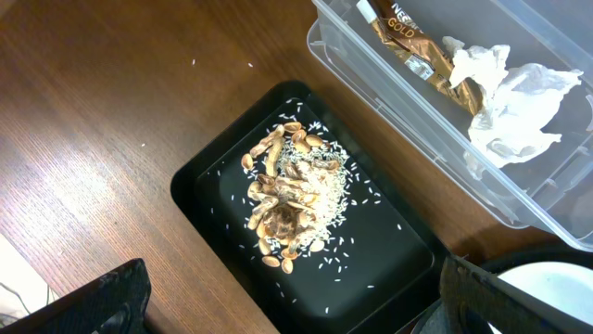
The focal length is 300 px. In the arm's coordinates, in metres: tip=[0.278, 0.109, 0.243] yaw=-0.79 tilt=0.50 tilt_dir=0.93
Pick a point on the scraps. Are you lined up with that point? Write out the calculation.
Scraps: at (292, 189)
Where the gripper would land: (313, 206)
Gap right in the picture ≈ -0.024 m
Gap up in the picture ≈ 0.018 m
Picture right, in the arm's axes = (cos(yaw), sin(yaw)) = (cos(-0.79), sin(-0.79)) = (0.704, -0.710)
Picture up, in the arm's axes = (-sin(yaw), cos(yaw)) = (0.710, 0.704)
Move = gap right × picture right + gap up × picture up = -0.024 × (0.704, -0.710) + 0.018 × (0.710, 0.704) = (-0.004, 0.030) m
Goal = tip + move = (0.278, 0.109) + (-0.004, 0.030) = (0.274, 0.139) m
Distance to move = √((-0.004)² + 0.030²) = 0.030 m
Lined up (within 0.02 m)? 0.030 ≥ 0.02, so no
